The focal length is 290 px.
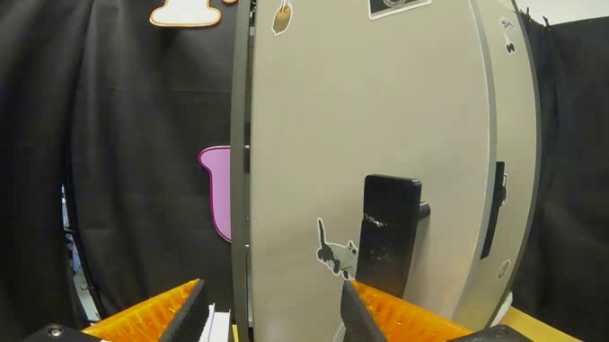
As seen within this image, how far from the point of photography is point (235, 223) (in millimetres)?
312

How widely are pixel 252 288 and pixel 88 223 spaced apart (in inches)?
19.21

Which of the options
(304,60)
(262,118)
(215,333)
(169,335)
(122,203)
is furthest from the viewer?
(122,203)

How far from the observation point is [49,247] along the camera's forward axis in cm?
40.5

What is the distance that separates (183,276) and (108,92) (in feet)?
1.86

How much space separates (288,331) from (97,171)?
0.57 m

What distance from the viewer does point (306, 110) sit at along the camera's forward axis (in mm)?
232

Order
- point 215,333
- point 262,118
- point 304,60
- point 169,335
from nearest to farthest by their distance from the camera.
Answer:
point 169,335
point 304,60
point 262,118
point 215,333

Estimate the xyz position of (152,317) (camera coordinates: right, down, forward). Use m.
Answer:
(-0.060, 0.070, 0.092)

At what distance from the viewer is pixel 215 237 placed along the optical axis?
675 mm

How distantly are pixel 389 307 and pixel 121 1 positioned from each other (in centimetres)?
86.1

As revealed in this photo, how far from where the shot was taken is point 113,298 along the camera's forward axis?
1.880ft

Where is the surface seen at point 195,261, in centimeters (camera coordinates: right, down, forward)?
(-27.6, 27.0, 67.0)

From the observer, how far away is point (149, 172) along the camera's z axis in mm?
607

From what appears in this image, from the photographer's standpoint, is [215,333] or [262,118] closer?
[262,118]

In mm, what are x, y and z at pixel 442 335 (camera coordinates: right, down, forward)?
(54, 71, 84)

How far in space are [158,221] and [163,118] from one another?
0.28m

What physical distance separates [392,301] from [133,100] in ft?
2.24

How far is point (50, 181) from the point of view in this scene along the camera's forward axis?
1.384 ft

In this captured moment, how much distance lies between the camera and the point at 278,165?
0.27 meters

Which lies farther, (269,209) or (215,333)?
(215,333)

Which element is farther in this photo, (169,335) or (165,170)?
(165,170)

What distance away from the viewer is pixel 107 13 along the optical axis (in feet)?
1.63
